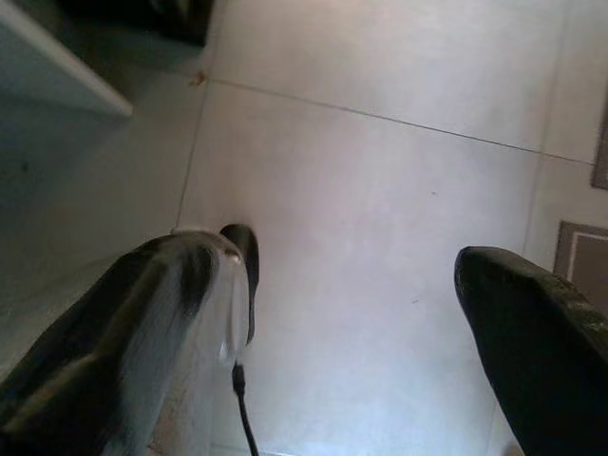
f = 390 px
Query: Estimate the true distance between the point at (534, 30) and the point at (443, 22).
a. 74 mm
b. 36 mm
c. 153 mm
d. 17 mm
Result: c. 153 mm
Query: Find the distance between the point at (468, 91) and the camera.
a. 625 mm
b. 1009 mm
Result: a. 625 mm
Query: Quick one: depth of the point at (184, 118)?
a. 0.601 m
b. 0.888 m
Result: a. 0.601 m
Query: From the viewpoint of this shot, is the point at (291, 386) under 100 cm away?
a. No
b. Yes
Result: b. Yes
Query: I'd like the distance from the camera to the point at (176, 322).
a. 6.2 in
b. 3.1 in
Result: b. 3.1 in
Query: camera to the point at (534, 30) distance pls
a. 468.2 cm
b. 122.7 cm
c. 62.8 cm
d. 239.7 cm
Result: c. 62.8 cm
